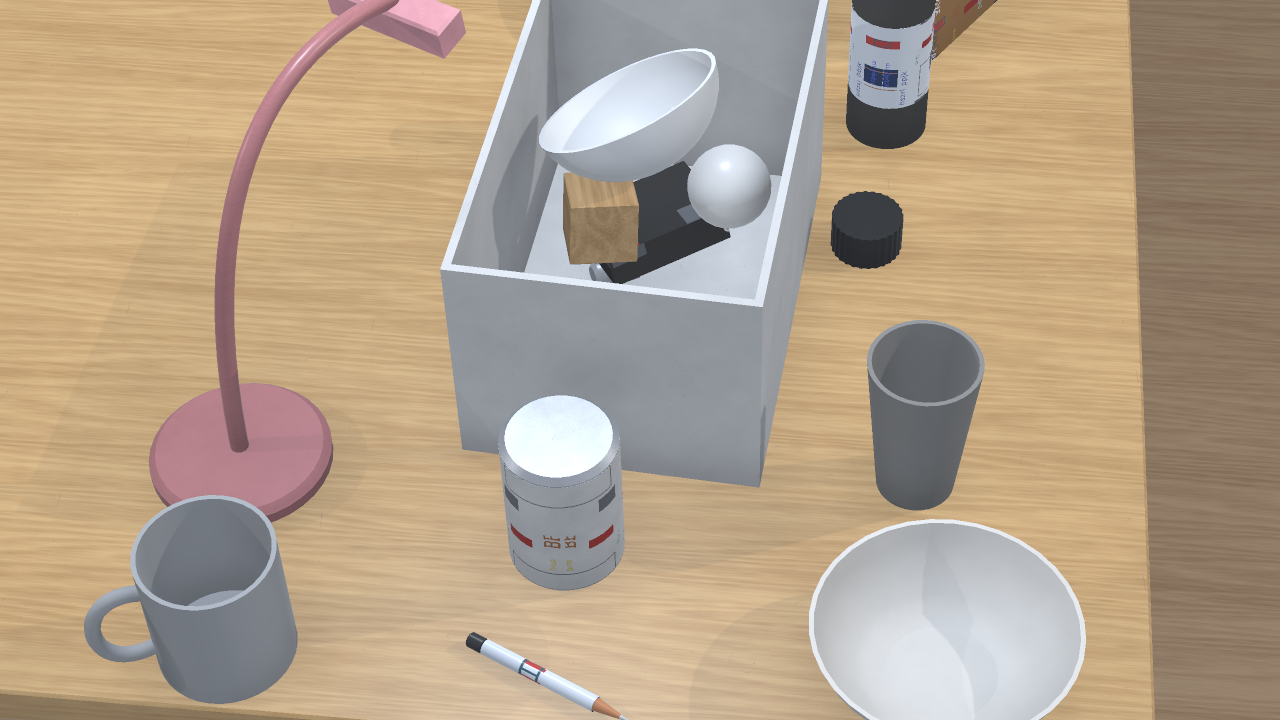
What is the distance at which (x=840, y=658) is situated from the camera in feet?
4.723

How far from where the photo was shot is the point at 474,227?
4.983 feet

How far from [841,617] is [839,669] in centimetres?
3.7

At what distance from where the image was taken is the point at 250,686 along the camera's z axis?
144.9 centimetres

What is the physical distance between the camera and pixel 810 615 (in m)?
1.424

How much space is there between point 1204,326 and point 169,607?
175.0 cm

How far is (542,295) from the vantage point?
146.3 centimetres

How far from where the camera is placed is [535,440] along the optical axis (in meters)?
1.446

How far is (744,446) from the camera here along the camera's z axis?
153.2cm

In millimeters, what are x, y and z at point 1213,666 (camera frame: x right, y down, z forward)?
(605, 323, 2514)

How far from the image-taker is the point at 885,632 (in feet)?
4.825

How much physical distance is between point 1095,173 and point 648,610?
51.3 cm

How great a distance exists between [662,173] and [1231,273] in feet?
4.620

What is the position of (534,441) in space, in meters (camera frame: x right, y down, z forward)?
(-0.064, 0.049, 1.446)

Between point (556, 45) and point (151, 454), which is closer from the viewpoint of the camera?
point (151, 454)

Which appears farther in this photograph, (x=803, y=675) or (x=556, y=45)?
(x=556, y=45)

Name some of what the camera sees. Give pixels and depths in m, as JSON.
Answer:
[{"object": "can", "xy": [562, 491], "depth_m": 1.429}, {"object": "ball", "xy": [729, 186], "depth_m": 1.586}]

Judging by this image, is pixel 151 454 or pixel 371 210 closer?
pixel 151 454
